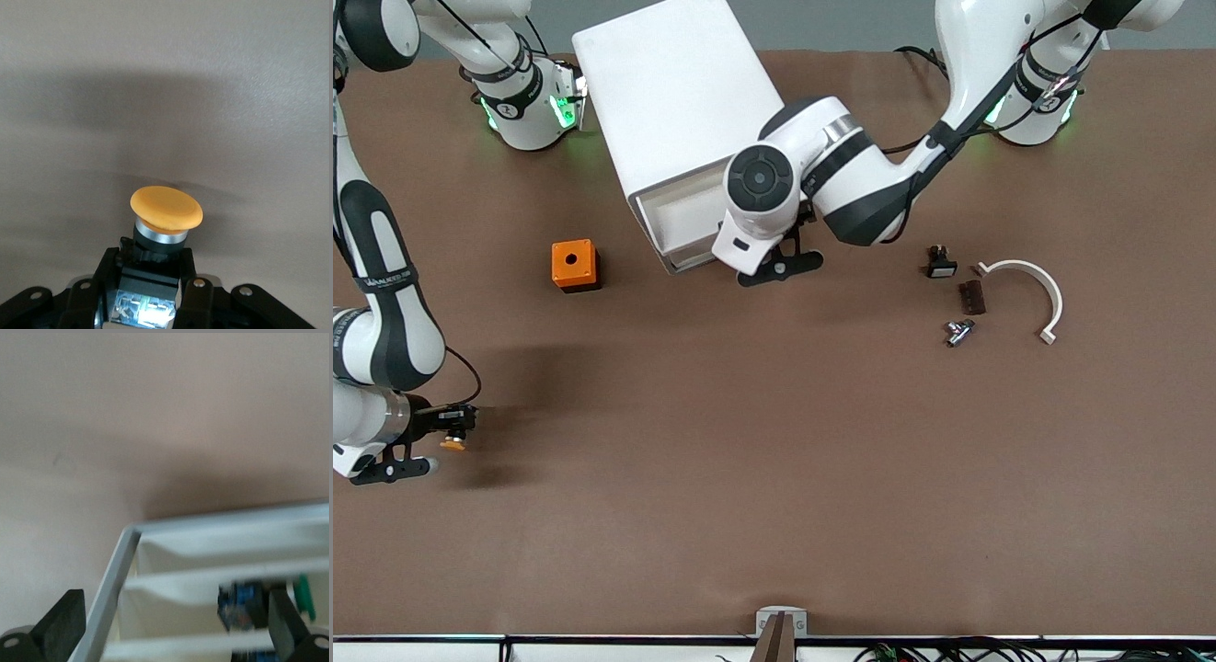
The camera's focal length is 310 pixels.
* **the drawer near (x=259, y=535) offset left or right of the gripper:** Right 0.077 m.
* **forward distance from fingertips along the gripper's axis to the drawer near (x=259, y=535):** 0.168 m.
